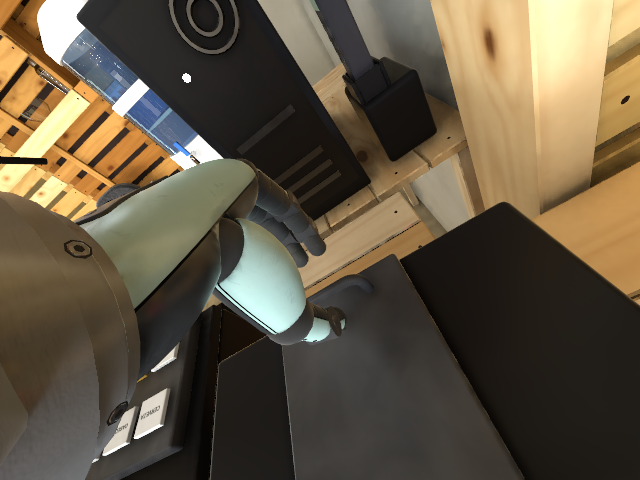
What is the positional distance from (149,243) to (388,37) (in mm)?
754

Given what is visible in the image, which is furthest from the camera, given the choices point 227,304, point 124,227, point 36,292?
point 227,304

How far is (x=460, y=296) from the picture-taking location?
18.0 centimetres

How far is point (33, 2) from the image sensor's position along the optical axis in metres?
1.239

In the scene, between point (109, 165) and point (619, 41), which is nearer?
point (619, 41)

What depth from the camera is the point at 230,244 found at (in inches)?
3.36

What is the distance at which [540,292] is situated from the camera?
156 mm

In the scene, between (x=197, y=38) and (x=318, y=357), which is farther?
(x=197, y=38)

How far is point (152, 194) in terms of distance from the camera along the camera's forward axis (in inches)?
3.02

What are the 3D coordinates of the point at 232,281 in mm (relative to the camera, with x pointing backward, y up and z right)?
(-87, -13, -28)

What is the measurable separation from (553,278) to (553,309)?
19 millimetres

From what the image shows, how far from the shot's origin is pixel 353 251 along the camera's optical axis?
1.515 ft

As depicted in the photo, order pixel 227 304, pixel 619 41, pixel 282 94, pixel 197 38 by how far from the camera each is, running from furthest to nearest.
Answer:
1. pixel 282 94
2. pixel 197 38
3. pixel 619 41
4. pixel 227 304

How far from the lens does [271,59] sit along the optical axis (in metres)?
0.366

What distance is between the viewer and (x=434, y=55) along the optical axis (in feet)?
1.571

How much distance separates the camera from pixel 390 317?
18.8 cm

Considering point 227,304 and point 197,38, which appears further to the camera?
point 197,38

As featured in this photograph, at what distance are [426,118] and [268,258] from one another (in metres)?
0.489

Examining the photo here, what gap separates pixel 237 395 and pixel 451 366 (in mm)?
182

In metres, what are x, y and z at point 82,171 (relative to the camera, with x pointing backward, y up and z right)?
(-1.792, 0.452, -1.569)

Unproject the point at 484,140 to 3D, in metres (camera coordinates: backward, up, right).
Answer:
(-0.366, 0.134, 0.222)

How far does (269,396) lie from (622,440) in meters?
0.202

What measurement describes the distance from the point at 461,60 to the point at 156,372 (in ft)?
1.701
